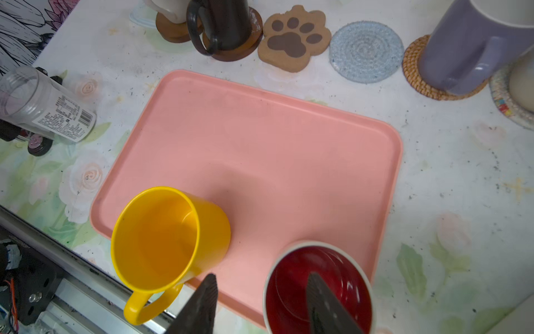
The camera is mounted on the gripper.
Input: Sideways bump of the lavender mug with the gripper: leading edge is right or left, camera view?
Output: right
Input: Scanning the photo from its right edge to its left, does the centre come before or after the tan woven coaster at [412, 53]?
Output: after
